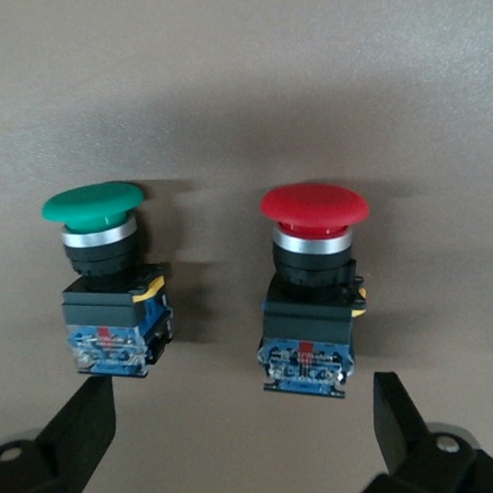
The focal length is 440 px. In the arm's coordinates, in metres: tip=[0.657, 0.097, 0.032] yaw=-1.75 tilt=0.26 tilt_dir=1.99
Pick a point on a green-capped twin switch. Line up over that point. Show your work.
Green-capped twin switch: at (104, 287)
Going straight down, the gripper lands at: (252, 362)
Error right in the image ≈ -0.062 m
Error up in the image ≈ 0.027 m
Image right, in the arm's axes = (cos(yaw), sin(yaw)) = (cos(-1.75), sin(-1.75)) = (-0.178, -0.984)
Image up, in the arm's axes = (-sin(yaw), cos(yaw)) = (0.984, -0.178)
Move = error right × image right + error up × image up = -0.062 × (-0.178, -0.984) + 0.027 × (0.984, -0.178) = (0.038, 0.056) m
Target = tip + move = (0.657, 0.097) + (0.038, 0.056) = (0.695, 0.153) m
Length of the move = √(0.038² + 0.056²) = 0.068 m
Already lined up (within 0.02 m)? 0.068 ≥ 0.02, so no
